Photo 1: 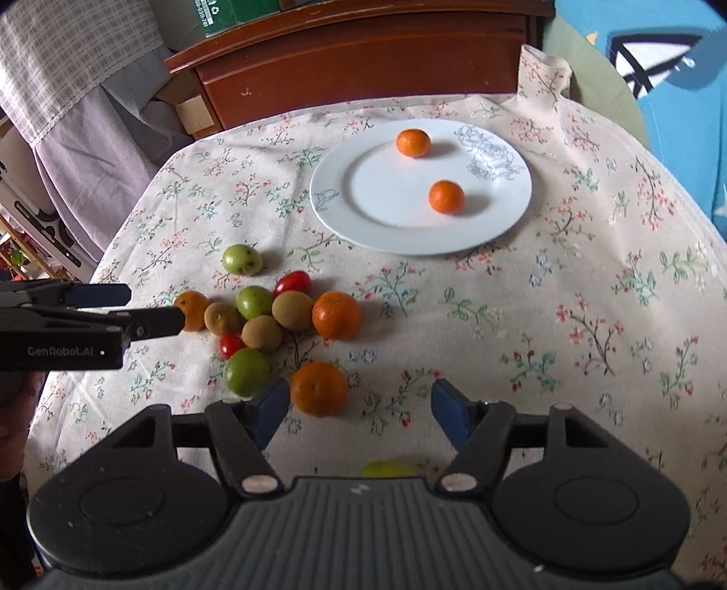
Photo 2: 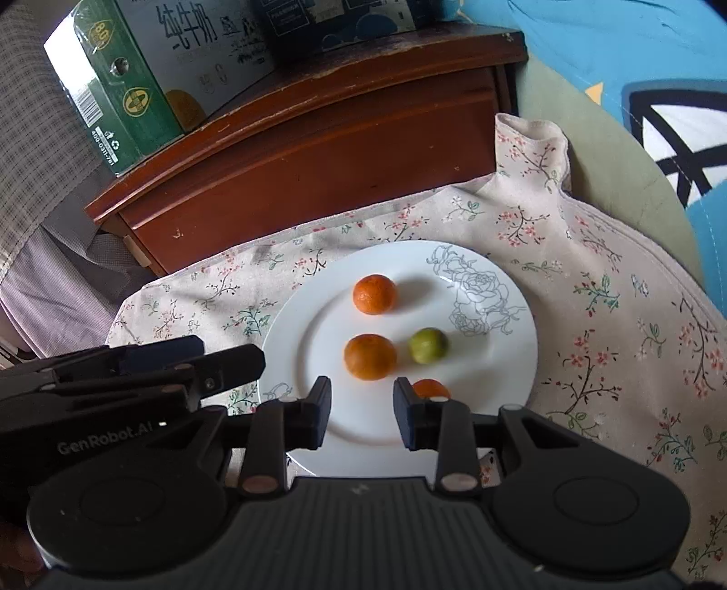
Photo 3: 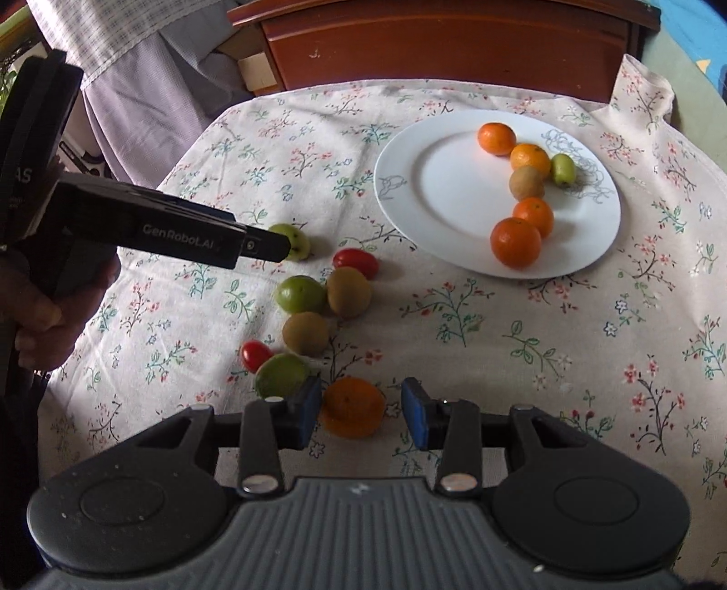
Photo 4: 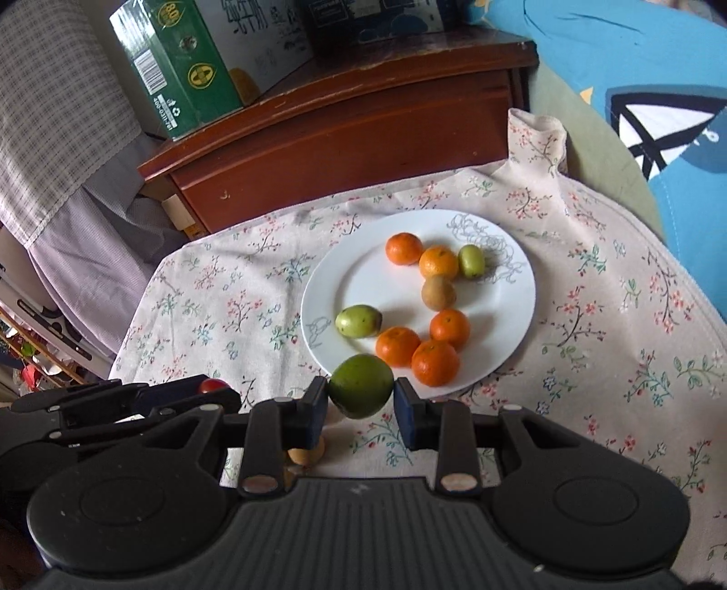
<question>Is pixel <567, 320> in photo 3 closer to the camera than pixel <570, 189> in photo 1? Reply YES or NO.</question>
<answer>YES</answer>
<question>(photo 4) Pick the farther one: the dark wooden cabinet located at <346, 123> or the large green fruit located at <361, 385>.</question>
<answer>the dark wooden cabinet</answer>
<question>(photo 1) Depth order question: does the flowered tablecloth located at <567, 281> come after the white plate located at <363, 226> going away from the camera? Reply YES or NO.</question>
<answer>NO</answer>
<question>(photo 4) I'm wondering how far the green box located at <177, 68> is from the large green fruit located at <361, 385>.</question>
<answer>368 millimetres</answer>
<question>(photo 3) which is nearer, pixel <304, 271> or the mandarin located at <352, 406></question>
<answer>the mandarin located at <352, 406></answer>
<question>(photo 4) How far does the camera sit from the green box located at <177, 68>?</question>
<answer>257 millimetres</answer>
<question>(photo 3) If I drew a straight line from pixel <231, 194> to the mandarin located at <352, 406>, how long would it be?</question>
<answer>264 millimetres</answer>
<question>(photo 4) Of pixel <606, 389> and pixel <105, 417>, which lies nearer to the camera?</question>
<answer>pixel <105, 417></answer>
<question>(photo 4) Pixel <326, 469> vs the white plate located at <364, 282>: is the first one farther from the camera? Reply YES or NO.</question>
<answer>NO</answer>
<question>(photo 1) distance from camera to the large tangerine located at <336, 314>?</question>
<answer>210 millimetres</answer>
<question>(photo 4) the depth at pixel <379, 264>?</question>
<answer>326 millimetres</answer>
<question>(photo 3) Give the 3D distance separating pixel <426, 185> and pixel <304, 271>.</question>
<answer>118 millimetres</answer>
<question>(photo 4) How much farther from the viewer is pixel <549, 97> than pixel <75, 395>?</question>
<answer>98 millimetres</answer>
